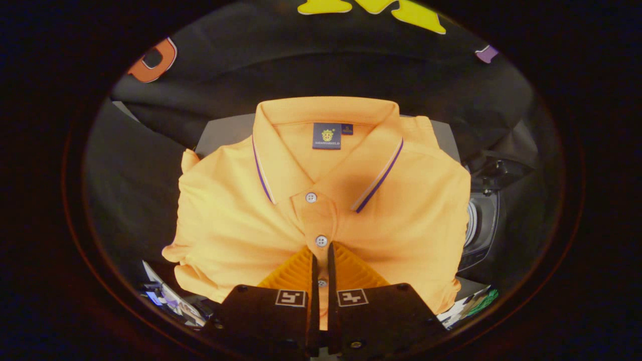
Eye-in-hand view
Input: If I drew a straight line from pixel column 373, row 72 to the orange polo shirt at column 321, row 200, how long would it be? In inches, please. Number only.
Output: 25
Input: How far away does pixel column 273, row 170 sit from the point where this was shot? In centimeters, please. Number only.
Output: 15
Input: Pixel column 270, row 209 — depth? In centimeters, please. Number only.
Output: 15
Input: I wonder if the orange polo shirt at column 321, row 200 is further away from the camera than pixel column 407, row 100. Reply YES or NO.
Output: NO
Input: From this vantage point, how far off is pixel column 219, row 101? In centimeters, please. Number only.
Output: 52
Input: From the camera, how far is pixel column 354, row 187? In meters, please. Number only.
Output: 0.14
